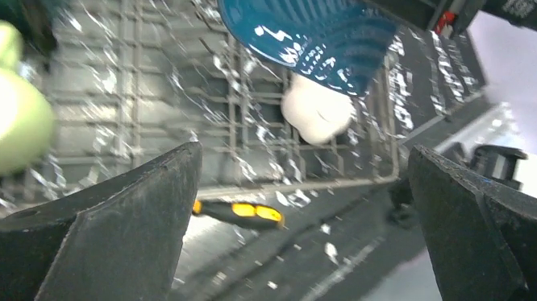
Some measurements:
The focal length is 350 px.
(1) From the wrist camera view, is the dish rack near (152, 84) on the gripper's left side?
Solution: yes
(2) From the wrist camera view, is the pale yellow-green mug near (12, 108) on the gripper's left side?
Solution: yes
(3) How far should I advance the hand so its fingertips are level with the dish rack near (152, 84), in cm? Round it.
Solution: 18
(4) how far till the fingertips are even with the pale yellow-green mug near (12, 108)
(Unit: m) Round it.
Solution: 0.06
